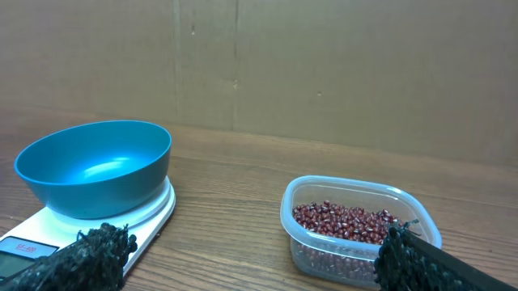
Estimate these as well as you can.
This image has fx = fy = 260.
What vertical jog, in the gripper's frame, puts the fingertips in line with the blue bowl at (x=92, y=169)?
Down: 11.8 cm
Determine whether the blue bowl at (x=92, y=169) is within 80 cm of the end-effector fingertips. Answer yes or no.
Yes
